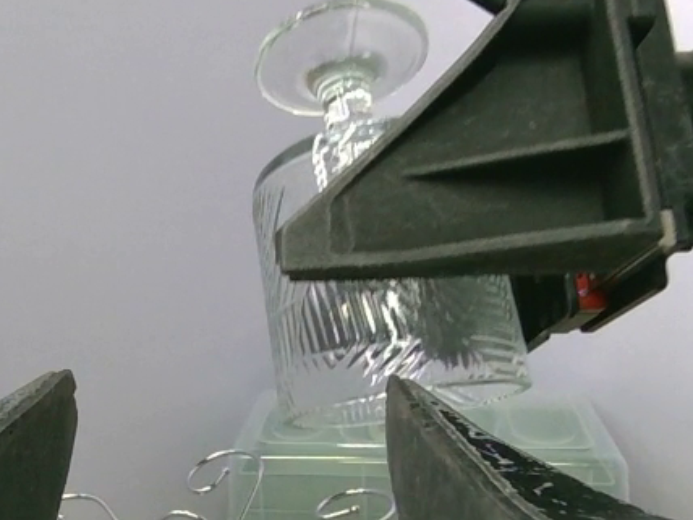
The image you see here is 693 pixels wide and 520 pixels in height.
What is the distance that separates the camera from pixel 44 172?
67.4 cm

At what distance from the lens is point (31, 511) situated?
112 millimetres

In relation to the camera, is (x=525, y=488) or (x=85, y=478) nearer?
(x=525, y=488)

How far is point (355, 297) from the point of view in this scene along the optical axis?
172 millimetres

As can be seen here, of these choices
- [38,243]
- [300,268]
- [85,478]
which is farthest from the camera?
[85,478]

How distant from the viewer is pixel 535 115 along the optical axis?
0.171 m

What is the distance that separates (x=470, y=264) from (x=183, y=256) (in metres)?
0.695

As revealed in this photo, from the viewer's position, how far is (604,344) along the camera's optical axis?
2.828ft

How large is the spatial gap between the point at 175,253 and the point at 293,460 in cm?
27.7

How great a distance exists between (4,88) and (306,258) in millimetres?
595

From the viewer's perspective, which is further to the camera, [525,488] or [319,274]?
[319,274]

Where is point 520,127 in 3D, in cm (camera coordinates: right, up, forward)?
(3.9, 3.0, 17.0)

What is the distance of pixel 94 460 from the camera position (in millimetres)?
735

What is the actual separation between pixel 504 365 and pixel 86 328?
629 mm

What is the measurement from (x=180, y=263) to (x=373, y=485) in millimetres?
335

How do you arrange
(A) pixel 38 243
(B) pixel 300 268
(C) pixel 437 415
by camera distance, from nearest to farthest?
(C) pixel 437 415 → (B) pixel 300 268 → (A) pixel 38 243

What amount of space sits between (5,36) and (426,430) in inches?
26.17

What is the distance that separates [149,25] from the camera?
76.4 centimetres

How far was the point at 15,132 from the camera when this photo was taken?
64.7cm

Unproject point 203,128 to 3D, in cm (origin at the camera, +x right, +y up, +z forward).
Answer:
(-17.3, 15.6, 83.3)

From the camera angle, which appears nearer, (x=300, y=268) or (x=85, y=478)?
(x=300, y=268)

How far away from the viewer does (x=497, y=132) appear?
0.556ft

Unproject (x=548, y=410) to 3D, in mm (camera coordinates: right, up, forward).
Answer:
(230, -175, 832)
